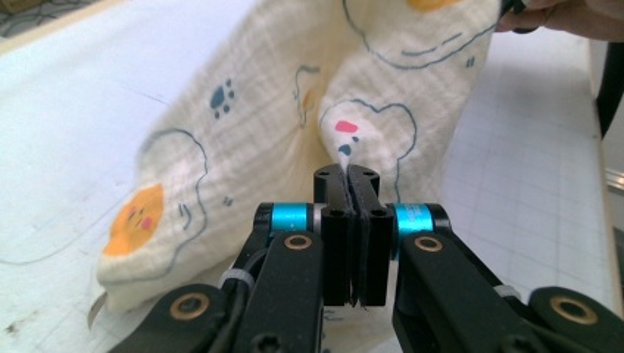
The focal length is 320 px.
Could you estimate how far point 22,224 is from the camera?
185mm

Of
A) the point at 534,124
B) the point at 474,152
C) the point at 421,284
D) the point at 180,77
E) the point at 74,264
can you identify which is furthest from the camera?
the point at 180,77

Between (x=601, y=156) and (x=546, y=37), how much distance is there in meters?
0.190

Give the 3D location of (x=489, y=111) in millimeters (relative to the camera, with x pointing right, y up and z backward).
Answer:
(149, 55, -267)

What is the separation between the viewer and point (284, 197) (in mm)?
153

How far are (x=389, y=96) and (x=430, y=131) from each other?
24mm

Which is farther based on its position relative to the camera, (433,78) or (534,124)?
(534,124)

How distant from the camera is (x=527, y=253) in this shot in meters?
0.183

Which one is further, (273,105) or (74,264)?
(74,264)

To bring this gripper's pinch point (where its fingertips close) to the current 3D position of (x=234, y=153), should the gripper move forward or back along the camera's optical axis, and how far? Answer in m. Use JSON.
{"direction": "forward", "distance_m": 0.028}

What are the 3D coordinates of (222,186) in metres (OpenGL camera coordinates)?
(-0.039, -0.004, -0.139)

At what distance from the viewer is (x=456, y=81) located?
0.138 m

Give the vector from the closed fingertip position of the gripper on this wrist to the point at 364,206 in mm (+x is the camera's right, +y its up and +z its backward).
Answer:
(4, 0, 30)

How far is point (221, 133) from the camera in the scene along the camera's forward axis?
0.144 m

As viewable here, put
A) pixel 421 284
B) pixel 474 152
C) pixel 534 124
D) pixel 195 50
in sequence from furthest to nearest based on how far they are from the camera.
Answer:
1. pixel 195 50
2. pixel 534 124
3. pixel 474 152
4. pixel 421 284

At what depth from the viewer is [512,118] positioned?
26.2 cm

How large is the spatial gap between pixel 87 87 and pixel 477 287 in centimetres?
32.4

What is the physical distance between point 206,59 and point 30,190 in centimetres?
17.7

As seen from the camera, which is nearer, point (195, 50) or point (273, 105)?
point (273, 105)

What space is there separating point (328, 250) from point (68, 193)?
0.199m

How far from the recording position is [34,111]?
0.251 metres

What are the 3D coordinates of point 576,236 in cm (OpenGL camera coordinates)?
(16.0, -3.6, -19.2)

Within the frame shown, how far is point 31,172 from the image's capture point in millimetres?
211

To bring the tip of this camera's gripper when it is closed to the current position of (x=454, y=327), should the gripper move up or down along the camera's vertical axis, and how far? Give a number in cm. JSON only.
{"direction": "down", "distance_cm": 1.6}

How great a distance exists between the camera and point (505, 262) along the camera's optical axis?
17.9 cm

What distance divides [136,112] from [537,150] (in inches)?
12.28

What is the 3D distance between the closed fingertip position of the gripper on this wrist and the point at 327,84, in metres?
0.066
